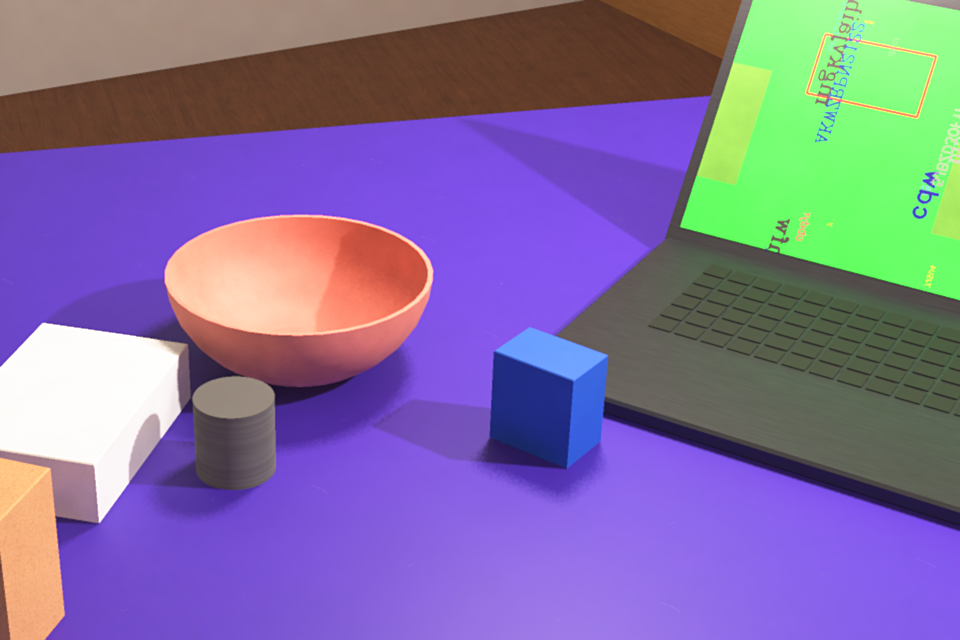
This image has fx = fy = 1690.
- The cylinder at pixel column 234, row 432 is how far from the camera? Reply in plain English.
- Its depth is about 95.4 cm.
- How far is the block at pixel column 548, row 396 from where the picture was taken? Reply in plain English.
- Its depth is about 99.1 cm.
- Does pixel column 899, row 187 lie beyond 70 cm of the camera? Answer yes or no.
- yes
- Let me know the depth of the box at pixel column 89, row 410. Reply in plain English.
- Roughly 96.7 cm from the viewpoint.
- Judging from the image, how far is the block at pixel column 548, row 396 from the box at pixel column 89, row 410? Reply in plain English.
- I get 26.5 cm.
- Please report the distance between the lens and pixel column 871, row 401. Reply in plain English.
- Pixel column 871, row 401 sits about 106.5 cm away.
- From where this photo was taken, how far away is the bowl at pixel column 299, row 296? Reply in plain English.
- Its depth is about 115.4 cm.
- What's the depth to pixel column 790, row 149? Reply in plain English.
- Around 124.2 cm.
